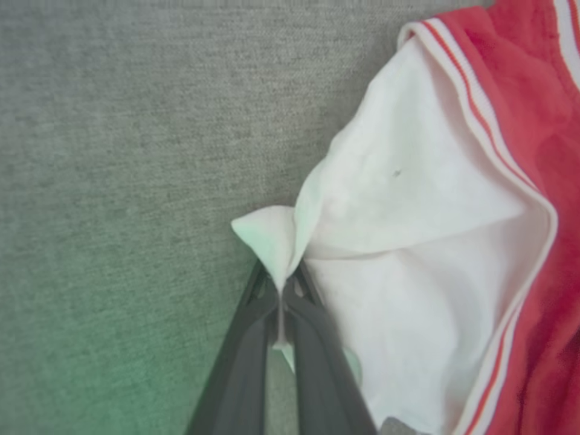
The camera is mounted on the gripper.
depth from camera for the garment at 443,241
9.4 cm
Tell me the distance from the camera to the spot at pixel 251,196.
9.1 cm
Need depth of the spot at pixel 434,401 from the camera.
10.0 cm
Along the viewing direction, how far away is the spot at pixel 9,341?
7.8 cm
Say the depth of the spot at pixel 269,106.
8.9 cm
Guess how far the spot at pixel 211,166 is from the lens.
8.7 cm
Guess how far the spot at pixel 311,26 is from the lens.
9.1 cm
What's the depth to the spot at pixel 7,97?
7.1 cm
